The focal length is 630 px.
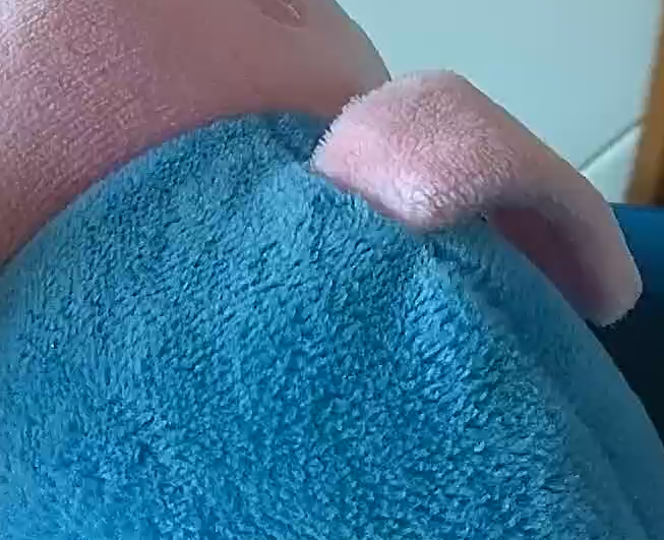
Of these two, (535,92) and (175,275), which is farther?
(535,92)

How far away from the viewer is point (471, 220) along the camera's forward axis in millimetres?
71

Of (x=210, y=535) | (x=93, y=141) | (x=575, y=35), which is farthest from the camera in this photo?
(x=575, y=35)

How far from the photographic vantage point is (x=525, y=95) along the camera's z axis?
0.67 meters

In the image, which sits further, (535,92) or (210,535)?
(535,92)

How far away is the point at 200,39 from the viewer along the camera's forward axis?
85 mm

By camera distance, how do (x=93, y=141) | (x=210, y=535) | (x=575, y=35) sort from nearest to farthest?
(x=210, y=535)
(x=93, y=141)
(x=575, y=35)

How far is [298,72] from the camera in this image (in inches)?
3.50

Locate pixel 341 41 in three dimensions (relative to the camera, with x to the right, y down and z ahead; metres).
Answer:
(0.001, -0.037, 0.097)

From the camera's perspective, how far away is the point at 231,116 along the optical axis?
8.1 cm

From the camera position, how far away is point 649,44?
0.64 metres

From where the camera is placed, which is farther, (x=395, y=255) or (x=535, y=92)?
(x=535, y=92)

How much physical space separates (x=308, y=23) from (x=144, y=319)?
0.06m

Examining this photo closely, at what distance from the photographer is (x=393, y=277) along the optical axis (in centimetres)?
6.2

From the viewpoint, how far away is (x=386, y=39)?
0.63 m

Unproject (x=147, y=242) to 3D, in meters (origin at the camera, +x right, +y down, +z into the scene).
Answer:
(-0.020, -0.003, 0.066)

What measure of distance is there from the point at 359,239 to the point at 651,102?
0.67 meters

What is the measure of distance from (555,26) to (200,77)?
25.63 inches

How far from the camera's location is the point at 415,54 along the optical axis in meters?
0.64

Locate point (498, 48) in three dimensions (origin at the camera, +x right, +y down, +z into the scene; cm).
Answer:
(17.9, -24.3, 63.6)

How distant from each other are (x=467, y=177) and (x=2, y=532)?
0.211 ft
